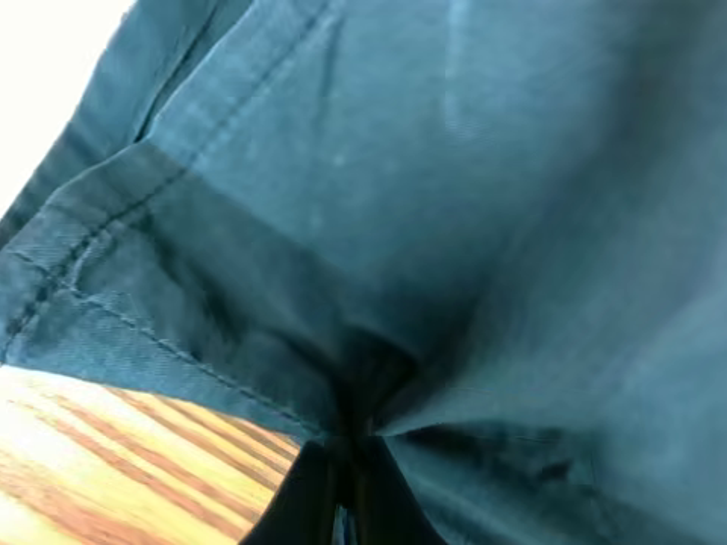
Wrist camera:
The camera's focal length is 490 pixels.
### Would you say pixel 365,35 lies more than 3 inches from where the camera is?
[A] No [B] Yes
[B]

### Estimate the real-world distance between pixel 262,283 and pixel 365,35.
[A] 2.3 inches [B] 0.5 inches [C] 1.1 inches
[A]

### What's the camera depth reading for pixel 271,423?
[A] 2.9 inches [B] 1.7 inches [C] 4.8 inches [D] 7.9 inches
[C]

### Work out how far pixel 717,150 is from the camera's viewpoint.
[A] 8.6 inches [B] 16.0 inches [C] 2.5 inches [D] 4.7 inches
[D]

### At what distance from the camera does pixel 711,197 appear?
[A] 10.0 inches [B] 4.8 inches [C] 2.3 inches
[B]

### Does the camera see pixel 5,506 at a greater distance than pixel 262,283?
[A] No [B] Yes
[B]

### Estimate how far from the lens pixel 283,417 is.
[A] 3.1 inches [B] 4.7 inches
[B]

